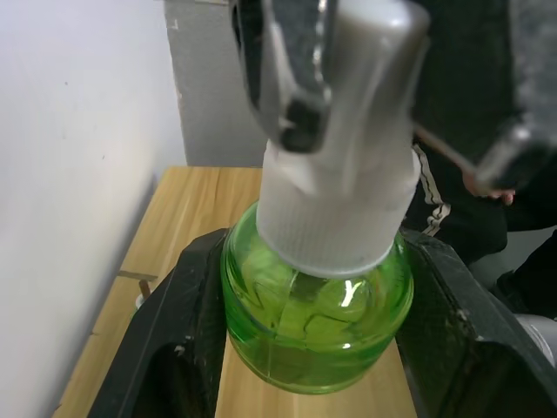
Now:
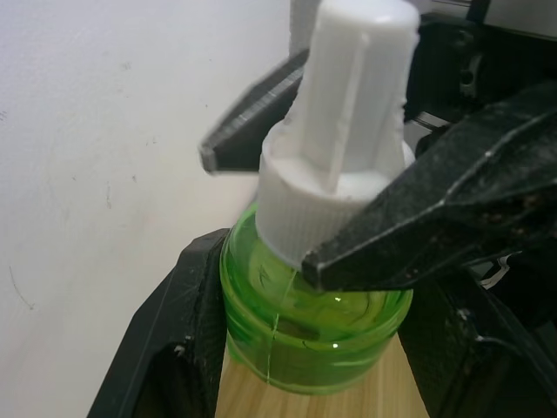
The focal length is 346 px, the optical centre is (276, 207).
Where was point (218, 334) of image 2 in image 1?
on the gripper
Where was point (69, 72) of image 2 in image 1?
out of view
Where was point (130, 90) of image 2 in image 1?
out of view
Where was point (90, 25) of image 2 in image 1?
out of view
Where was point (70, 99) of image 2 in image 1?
out of view
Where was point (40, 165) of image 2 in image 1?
out of view
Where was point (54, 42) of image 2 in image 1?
out of view
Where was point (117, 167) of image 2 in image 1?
out of view
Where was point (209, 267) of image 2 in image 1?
on the gripper
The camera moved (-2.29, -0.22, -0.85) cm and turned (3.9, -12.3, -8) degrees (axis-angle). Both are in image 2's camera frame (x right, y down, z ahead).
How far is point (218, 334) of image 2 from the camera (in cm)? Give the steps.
Match in image 1: it moves with the camera, so can't triangulate
Depth: about 6.9 cm
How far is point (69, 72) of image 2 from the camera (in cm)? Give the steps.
Match in image 1: out of view, so can't triangulate
Depth: about 26.4 cm
